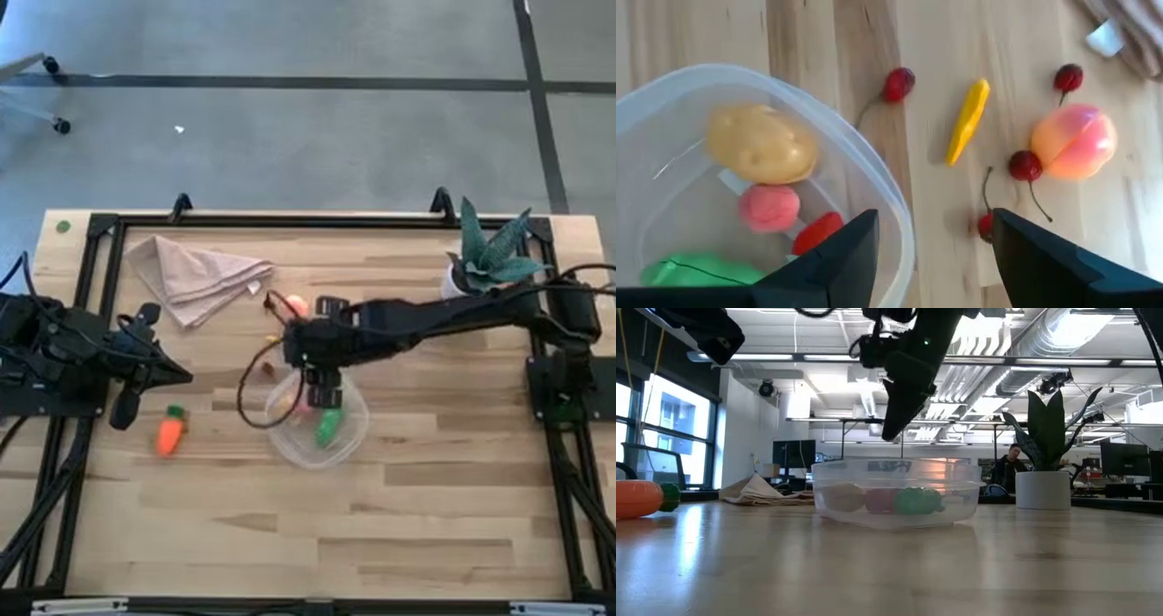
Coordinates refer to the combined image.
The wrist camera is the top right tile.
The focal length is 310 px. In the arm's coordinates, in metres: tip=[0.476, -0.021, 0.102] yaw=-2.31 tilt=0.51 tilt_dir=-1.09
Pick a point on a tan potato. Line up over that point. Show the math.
Tan potato: at (762, 143)
Going straight down, the gripper lands at: (896, 214)
Gap right in the picture ≈ -0.077 m
Gap up in the picture ≈ 0.038 m
Picture right, in the arm's axes = (cos(yaw), sin(yaw)) = (cos(-2.31), sin(-2.31)) = (-0.674, -0.739)
Picture up, in the arm's axes = (-sin(yaw), cos(yaw)) = (0.739, -0.674)
Move = gap right × picture right + gap up × picture up = -0.077 × (-0.674, -0.739) + 0.038 × (0.739, -0.674) = (0.080, 0.031) m
Target = tip + move = (0.476, -0.021) + (0.080, 0.031) = (0.556, 0.010) m
Distance to move = √(0.080² + 0.031²) = 0.086 m
Lined up to begin with (within 0.02 m)? 0.086 ≥ 0.02, so no
